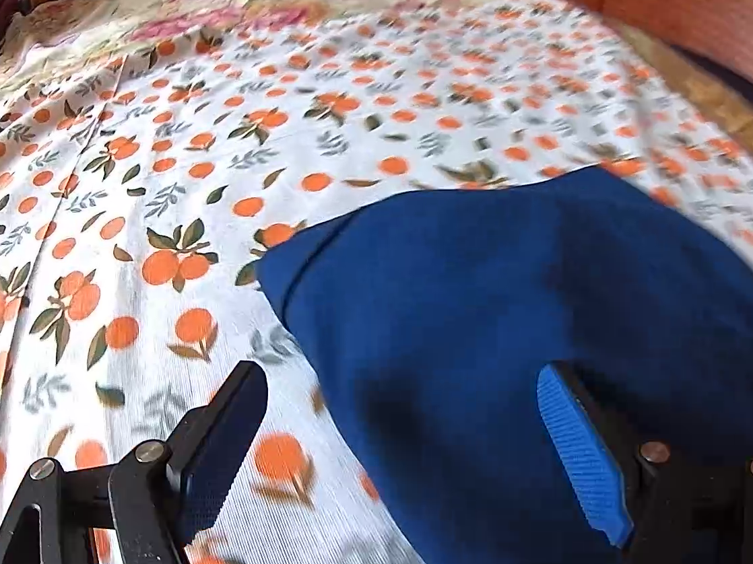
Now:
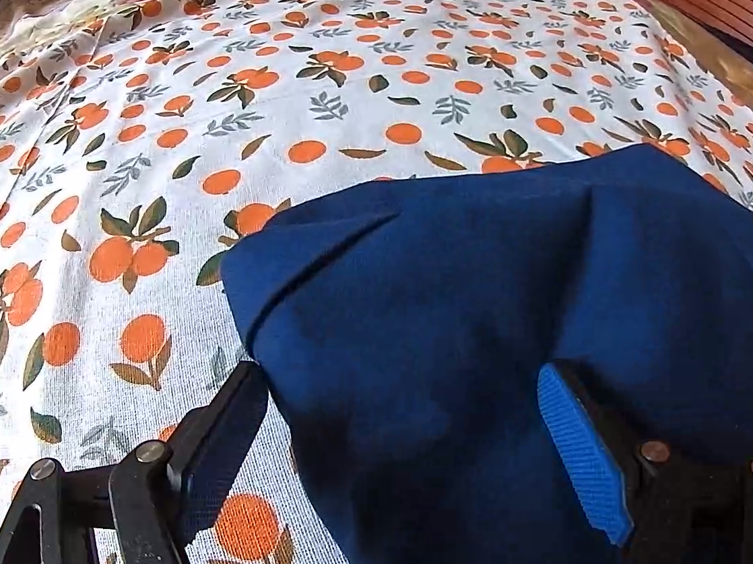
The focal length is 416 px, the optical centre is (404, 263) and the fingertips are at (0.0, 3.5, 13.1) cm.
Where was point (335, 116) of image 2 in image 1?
[338, 151]
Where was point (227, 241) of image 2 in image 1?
[257, 253]
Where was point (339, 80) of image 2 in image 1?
[339, 120]
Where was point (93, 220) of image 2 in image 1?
[141, 237]
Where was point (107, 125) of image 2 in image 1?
[140, 157]
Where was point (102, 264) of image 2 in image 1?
[153, 271]
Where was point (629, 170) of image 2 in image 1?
[580, 188]
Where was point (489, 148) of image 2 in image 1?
[464, 175]
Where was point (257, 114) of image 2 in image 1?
[273, 150]
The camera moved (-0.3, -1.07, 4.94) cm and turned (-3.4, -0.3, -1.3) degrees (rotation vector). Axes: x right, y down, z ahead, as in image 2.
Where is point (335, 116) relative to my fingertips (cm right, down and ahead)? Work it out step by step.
Match in image 1: (338, 151)
Lens distortion: small
With the camera's turn undone = (338, 151) rotated by (3.4, 0.3, 1.3) degrees = (342, 123)
Shift in x = 342 − 335 = 7 px, too small to triangulate
Depth ≈ 21.6 cm
Right of the camera ≈ -3.8 cm
Down from the camera ≈ -8.1 cm
From the fingertips = (right, down, depth) − fingertips = (-3.8, -8.1, 21.6) − (0.0, 3.5, 13.1) = (-3.8, -11.6, 8.5) cm
If I closed now, would that point be between the fingertips? no
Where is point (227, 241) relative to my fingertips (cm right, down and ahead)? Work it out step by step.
Match in image 1: (257, 253)
Lens distortion: too large to triangulate
Depth ≈ 16.0 cm
Right of the camera ≈ -7.3 cm
Down from the camera ≈ -0.9 cm
From the fingertips = (right, down, depth) − fingertips = (-7.3, -0.9, 16.0) − (0.0, 3.5, 13.1) = (-7.3, -4.4, 2.9) cm
If I closed now, would that point be between the fingertips? no
